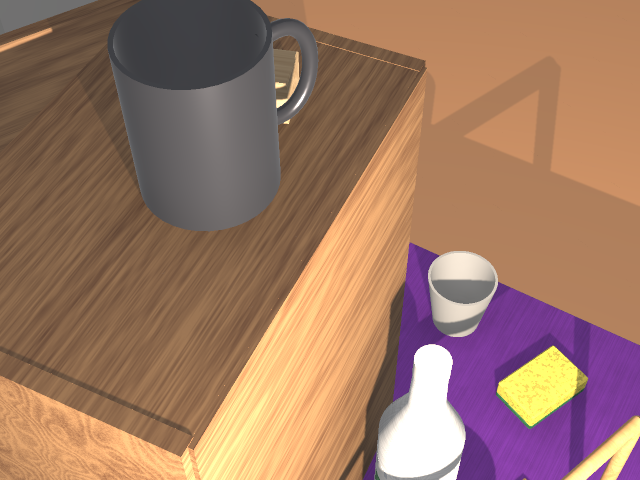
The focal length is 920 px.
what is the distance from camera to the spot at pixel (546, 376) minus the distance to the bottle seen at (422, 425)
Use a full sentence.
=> Seen from the camera, the spot at pixel (546, 376) lies further off than the bottle seen at (422, 425) by about 26.5 cm.
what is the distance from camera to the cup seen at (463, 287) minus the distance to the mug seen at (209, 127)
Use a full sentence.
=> Seen from the camera, the cup seen at (463, 287) lies further off than the mug seen at (209, 127) by about 62.4 cm.
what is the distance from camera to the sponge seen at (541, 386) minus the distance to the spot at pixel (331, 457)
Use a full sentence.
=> Seen from the camera, the sponge seen at (541, 386) lies further off than the spot at pixel (331, 457) by about 23.6 cm.
